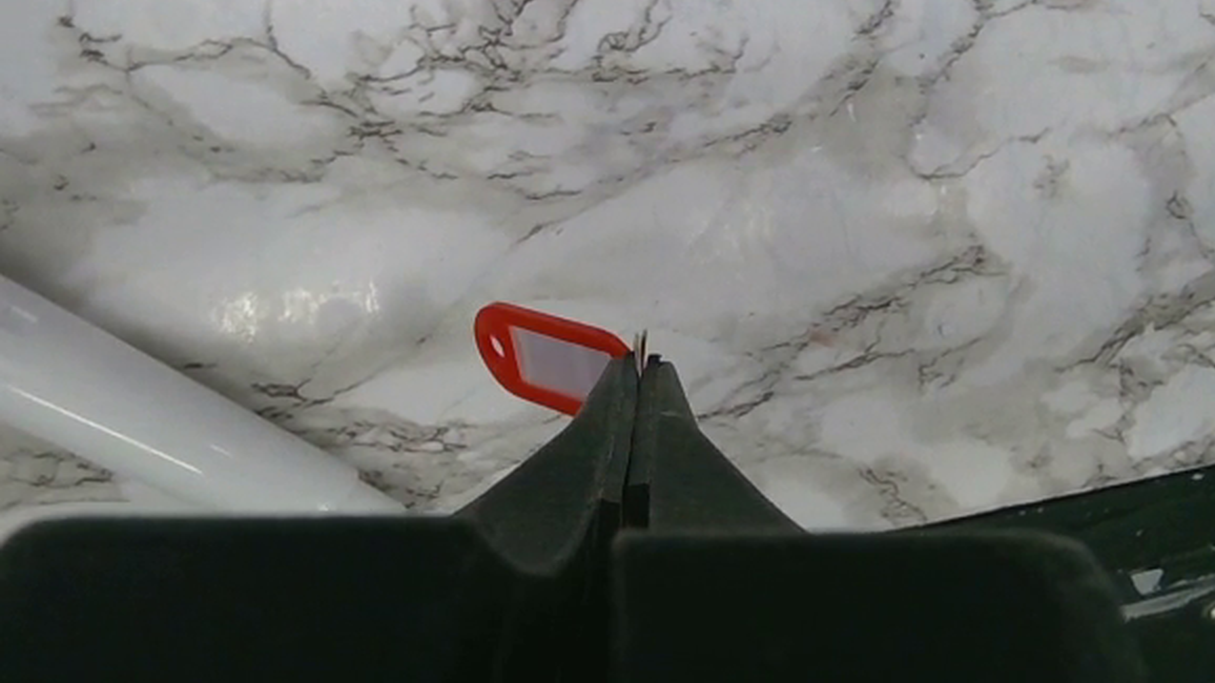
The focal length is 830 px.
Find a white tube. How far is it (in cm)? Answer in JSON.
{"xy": [80, 391], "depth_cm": 22.8}
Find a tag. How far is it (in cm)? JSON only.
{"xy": [549, 360], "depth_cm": 16.2}
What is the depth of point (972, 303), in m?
0.319
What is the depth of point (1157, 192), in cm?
32.4
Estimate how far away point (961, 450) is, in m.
0.337
